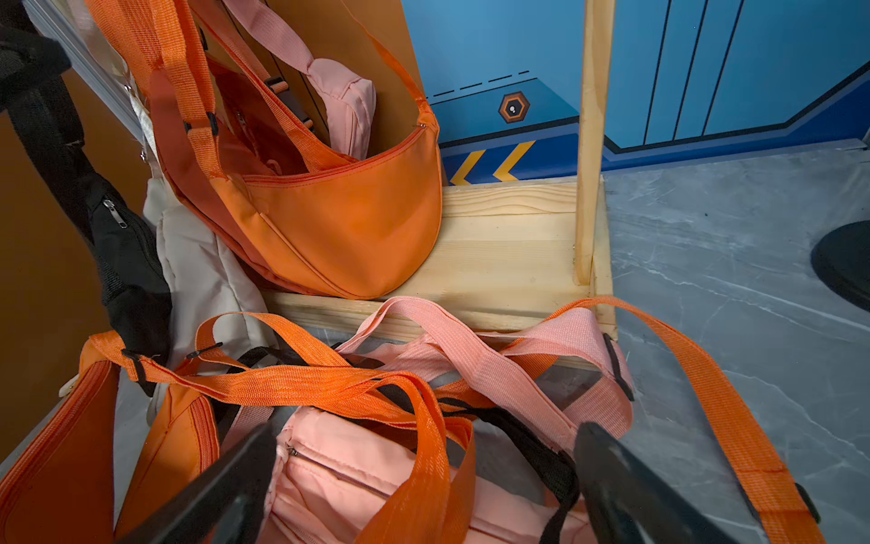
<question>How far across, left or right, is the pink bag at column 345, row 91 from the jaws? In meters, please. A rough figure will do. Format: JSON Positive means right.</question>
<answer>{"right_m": -0.11}</answer>
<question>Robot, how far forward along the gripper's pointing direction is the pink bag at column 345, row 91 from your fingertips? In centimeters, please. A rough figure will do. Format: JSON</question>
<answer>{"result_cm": 40}</answer>
